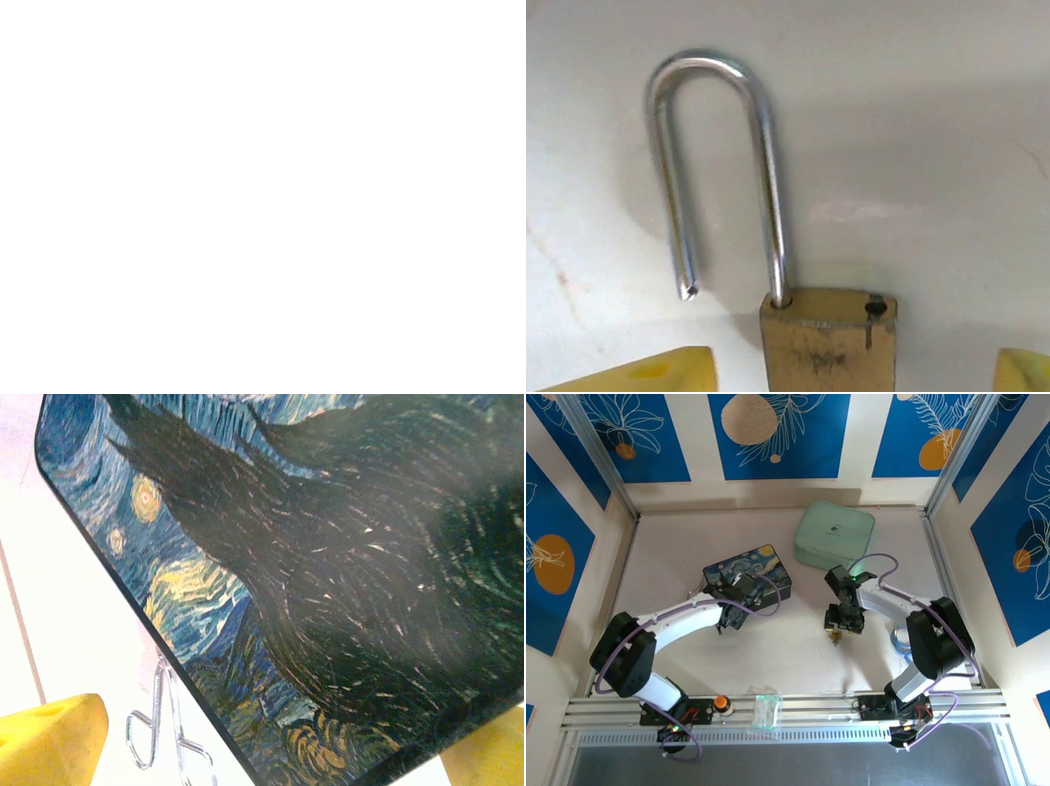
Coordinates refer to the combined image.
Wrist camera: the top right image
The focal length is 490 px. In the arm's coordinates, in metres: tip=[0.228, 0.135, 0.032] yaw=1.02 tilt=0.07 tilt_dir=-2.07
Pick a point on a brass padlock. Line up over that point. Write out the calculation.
Brass padlock: pixel (828, 345)
Going straight down, the gripper lands at: (858, 336)
Offset right in the picture ≈ -0.006 m
Offset up in the picture ≈ -0.003 m
Picture right, in the arm's axes = (cos(yaw), sin(yaw)) = (cos(1.02), sin(1.02)) = (0.523, 0.852)
Picture up, in the arm's axes = (-sin(yaw), cos(yaw)) = (-0.852, 0.523)
Move = offset right × picture right + offset up × picture up = -0.006 × (0.523, 0.852) + (-0.003) × (-0.852, 0.523) = (-0.001, -0.007) m
New position = tip + move = (0.228, 0.135) + (-0.001, -0.007) = (0.227, 0.128) m
Length of the move = √((-0.001)² + (-0.007)²) = 0.007 m
Lined up before the move (within 0.02 m)? 0.007 < 0.02, so yes
